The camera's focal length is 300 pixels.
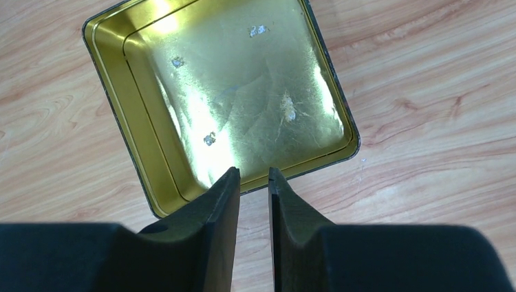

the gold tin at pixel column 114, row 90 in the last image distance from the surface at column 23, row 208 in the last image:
19.9 centimetres
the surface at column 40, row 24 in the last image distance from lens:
29.9 centimetres
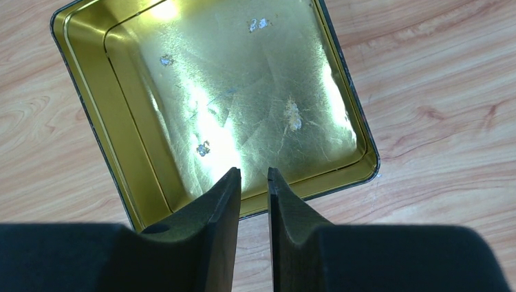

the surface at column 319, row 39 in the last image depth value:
21.3 centimetres
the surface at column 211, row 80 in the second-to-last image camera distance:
26.7 centimetres
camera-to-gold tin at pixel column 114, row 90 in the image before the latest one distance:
24.1 centimetres
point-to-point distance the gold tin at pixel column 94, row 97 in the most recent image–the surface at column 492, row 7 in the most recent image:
27.7 centimetres
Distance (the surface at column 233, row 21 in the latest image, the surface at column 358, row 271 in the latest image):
22.1 centimetres
